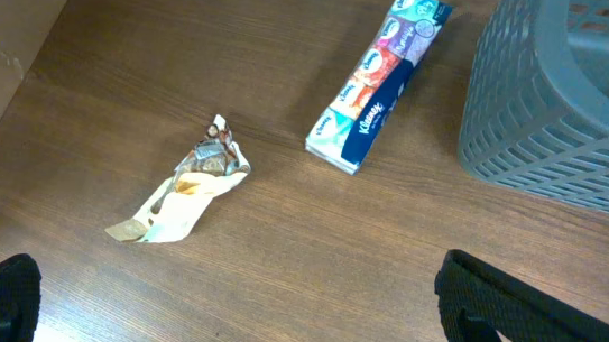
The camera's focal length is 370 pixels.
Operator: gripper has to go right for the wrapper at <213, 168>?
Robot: nope
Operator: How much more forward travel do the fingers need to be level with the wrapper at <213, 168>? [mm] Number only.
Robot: 321
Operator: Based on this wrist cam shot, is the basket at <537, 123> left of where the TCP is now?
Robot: nope
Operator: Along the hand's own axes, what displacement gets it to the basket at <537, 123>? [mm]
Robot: 208 right, 30 down and 176 forward
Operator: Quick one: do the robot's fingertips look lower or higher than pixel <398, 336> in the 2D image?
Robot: higher
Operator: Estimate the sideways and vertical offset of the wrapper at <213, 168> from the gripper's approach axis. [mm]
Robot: 52 left and 151 down
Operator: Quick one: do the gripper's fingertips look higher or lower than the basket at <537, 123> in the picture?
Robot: lower
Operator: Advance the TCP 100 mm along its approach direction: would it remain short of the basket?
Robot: yep
